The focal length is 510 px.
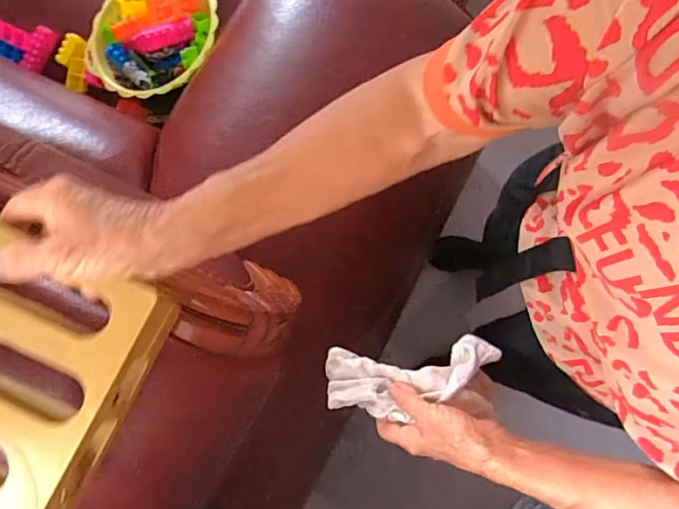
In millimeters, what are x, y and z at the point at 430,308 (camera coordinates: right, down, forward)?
(223, 132, 1257)

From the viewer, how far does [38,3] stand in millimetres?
1280

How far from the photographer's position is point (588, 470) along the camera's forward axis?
0.396 meters

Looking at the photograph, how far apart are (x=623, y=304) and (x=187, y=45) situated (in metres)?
0.831

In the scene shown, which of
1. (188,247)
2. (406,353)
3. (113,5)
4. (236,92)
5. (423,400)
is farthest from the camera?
(406,353)

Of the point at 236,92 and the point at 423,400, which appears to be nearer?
the point at 423,400

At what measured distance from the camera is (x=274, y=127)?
80.7 cm

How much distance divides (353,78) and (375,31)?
0.077 meters

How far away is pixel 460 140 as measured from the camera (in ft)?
1.118

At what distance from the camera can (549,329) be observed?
478 mm

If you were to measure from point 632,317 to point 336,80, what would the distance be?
0.616m

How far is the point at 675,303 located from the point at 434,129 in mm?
170

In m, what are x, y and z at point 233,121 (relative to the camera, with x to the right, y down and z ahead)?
(-0.164, -0.206, 0.789)

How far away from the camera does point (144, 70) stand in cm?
90.4

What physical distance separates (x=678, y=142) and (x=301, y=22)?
65.2cm

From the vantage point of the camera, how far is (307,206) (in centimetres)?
34.4

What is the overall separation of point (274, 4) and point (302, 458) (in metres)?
0.725

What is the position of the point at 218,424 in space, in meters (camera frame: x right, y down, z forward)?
(-0.118, 0.165, 0.498)

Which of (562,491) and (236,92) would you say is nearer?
(562,491)

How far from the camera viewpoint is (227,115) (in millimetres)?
787

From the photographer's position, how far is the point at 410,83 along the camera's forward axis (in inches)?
12.96

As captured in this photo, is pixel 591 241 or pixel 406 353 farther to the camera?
pixel 406 353

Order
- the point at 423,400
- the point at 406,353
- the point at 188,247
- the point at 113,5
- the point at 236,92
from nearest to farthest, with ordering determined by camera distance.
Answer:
the point at 188,247
the point at 423,400
the point at 236,92
the point at 113,5
the point at 406,353
